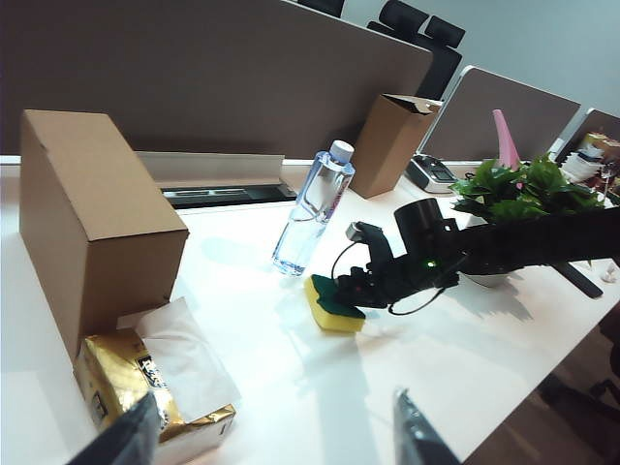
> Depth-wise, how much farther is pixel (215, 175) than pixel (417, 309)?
4.8 inches
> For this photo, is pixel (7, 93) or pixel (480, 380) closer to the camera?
pixel (7, 93)
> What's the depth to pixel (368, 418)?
21.7 inches
